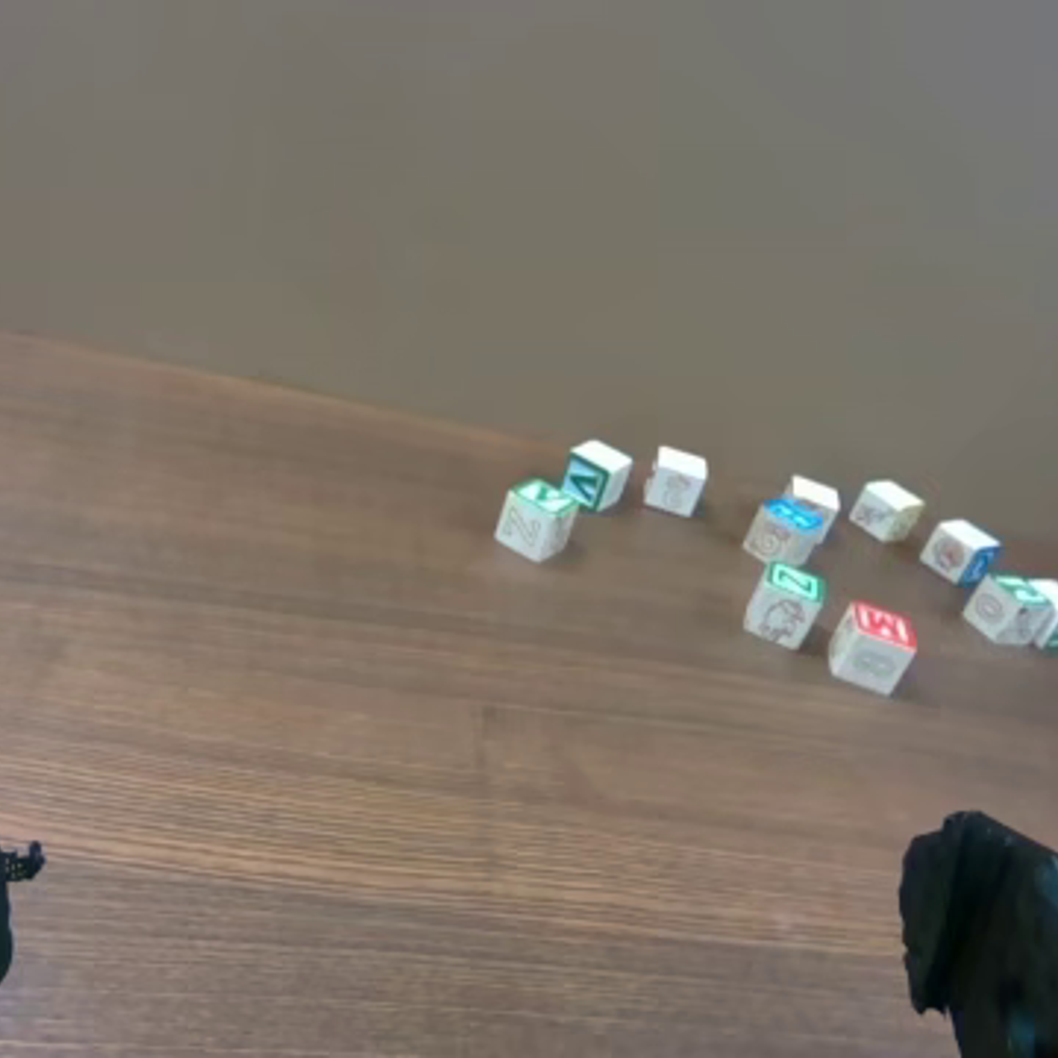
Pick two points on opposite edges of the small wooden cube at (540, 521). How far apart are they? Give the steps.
Real size ≈ 3.8 cm
Endpoints: (506, 505), (569, 536)
Apparent size = √((569 − 506)² + (536 − 505)²) = 70 px
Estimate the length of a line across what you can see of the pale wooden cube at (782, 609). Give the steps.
Real size ≈ 4.0 cm
Endpoints: (767, 640), (801, 571)
Apparent size = √((801 − 767)² + (640 − 571)²) = 77 px
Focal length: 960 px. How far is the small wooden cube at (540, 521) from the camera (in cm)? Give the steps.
Distance from the camera = focal length × real size ÷ apparent size = 960 × 3.8 ÷ 70 = 52.1 cm
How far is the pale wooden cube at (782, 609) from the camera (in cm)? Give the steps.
Distance from the camera = focal length × real size ÷ apparent size = 960 × 4.0 ÷ 77 = 49.9 cm
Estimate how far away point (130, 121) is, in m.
0.531
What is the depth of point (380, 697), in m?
0.382
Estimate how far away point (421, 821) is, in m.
0.331
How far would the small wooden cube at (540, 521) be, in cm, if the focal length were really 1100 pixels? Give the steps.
Distance from the camera = focal length × real size ÷ apparent size = 1100 × 3.8 ÷ 70 = 59.7 cm
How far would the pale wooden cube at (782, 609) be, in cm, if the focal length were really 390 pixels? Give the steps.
Distance from the camera = focal length × real size ÷ apparent size = 390 × 4.0 ÷ 77 = 20.3 cm
